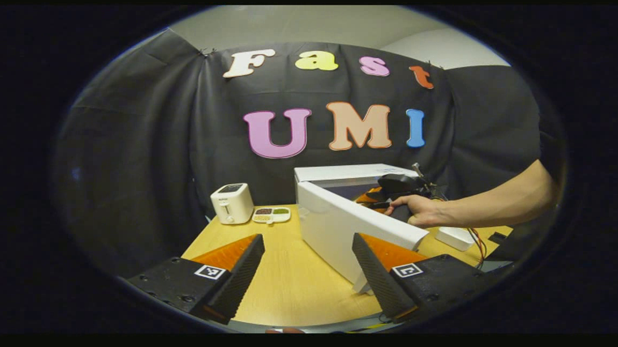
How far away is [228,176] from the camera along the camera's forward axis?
762mm

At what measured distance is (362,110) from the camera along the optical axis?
2.537ft

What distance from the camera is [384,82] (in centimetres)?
75.0

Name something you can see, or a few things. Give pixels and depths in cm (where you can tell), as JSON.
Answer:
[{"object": "white toaster", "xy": [231, 202], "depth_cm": 55.5}, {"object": "small dish", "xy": [271, 214], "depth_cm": 68.4}, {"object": "white tray", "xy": [455, 237]}, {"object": "counter", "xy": [280, 276], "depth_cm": 31.7}, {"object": "door", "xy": [351, 228]}]

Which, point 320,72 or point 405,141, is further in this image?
point 405,141

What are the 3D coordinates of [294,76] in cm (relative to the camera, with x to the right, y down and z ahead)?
(-6.9, -52.3, 69.7)

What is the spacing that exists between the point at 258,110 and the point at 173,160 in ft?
1.58

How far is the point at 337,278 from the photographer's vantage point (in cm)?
30.9

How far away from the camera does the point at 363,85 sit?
74.3 cm

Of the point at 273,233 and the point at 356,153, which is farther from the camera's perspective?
the point at 356,153

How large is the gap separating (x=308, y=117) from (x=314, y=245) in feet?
1.98

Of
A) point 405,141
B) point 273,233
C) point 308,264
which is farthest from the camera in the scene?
point 405,141

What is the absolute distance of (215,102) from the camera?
672 millimetres

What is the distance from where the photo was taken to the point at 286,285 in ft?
0.94

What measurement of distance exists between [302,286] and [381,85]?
3.335 feet

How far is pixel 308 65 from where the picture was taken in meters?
0.69

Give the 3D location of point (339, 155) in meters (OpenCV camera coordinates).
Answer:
(0.145, -0.096, 0.803)

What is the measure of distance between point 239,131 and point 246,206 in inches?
15.13
